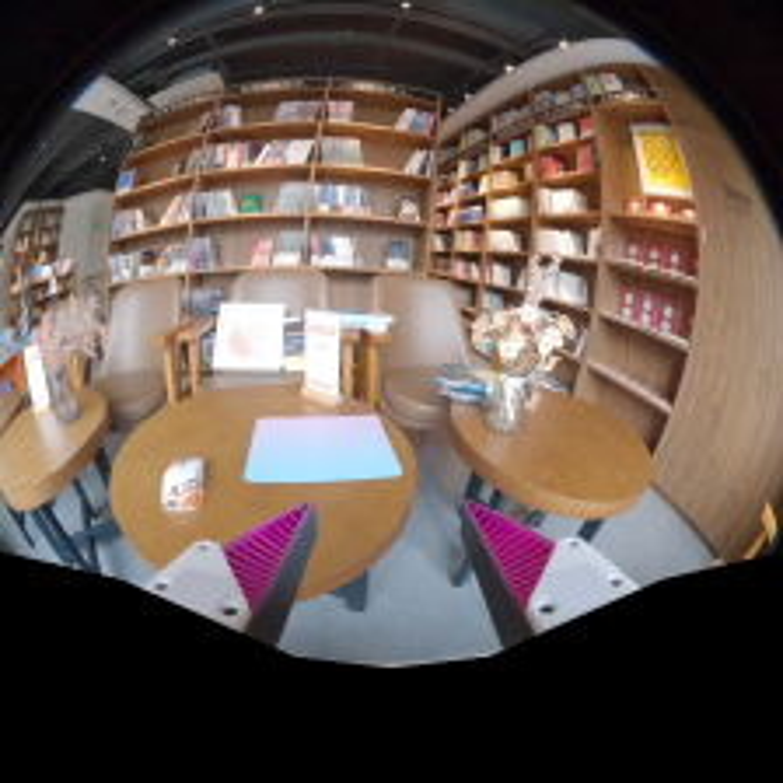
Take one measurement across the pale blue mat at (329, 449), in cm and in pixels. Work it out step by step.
Real size ≈ 26.7 cm
Edge pixels: (249, 449), (393, 449)
Size in pixels = 393 - 249 = 144 px
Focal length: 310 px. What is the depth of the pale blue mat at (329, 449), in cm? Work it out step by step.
Distance from the camera = focal length · real size / size in pixels = 310 · 26.7 / 144 = 57.5 cm
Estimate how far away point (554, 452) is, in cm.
60.5
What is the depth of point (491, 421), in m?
0.677
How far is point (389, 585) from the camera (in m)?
0.804
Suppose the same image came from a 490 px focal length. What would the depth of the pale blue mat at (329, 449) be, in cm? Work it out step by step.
Distance from the camera = focal length · real size / size in pixels = 490 · 26.7 / 144 = 90.9 cm
